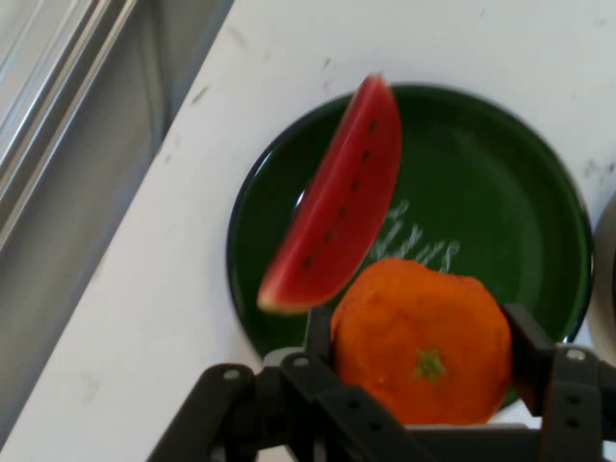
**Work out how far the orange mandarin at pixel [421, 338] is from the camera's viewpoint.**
15.5 centimeters

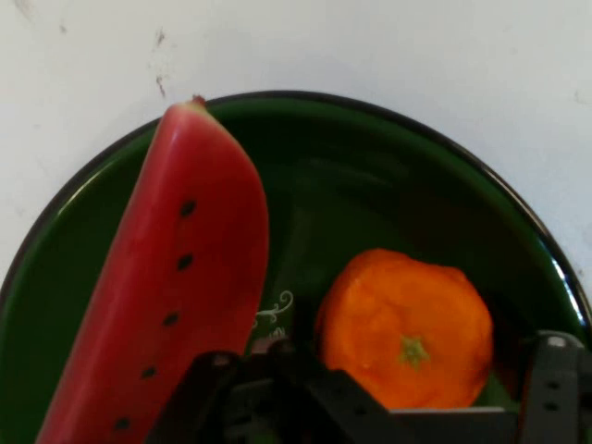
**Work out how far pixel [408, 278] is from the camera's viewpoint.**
16.5 centimeters

